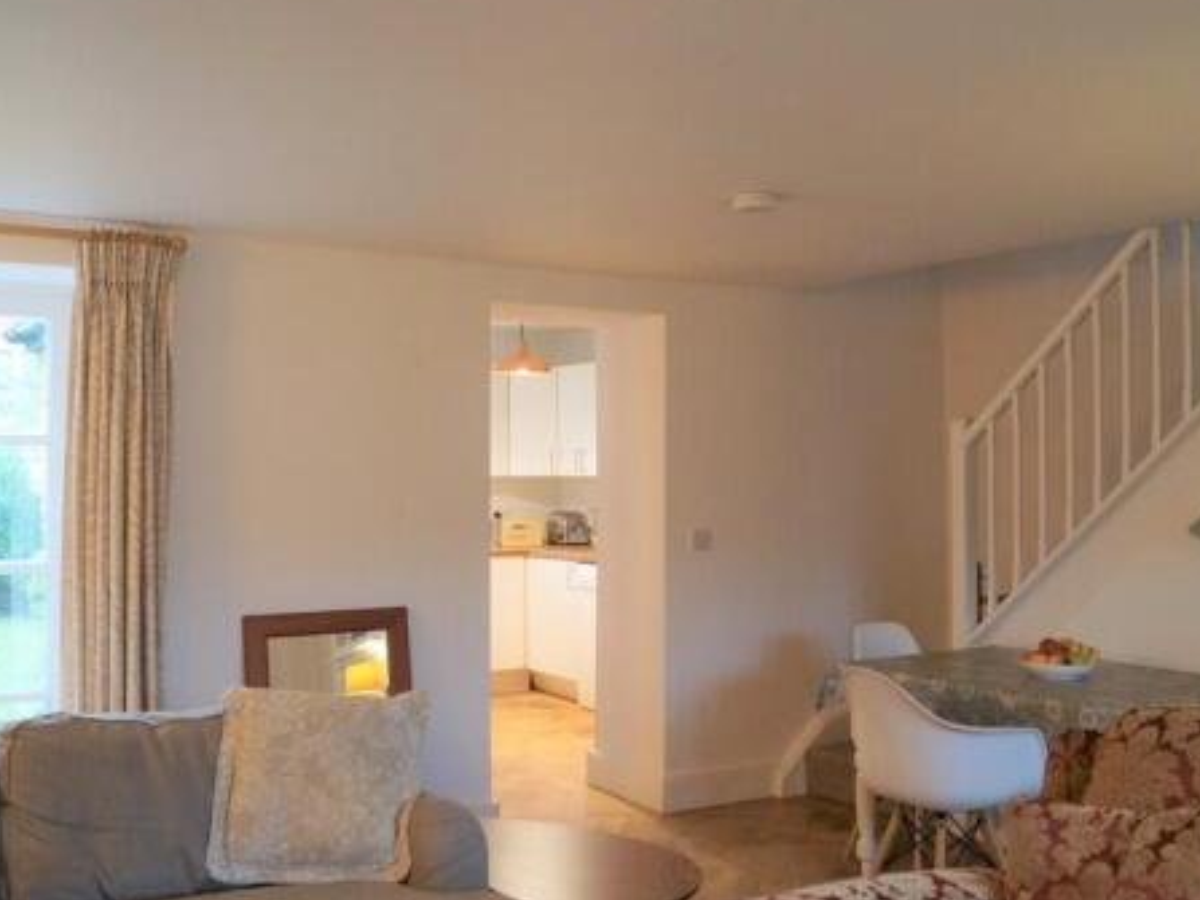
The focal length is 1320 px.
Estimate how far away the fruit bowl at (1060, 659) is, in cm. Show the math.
Edges: (1022, 656), (1096, 664)
Real size ≈ 25.4 cm
Size in pixels = √((1096 - 1022)² + (664 - 656)²) = 74 px
Distance = focal length · real size / size in pixels = 1320 · 25.4 / 74 = 453.1 cm
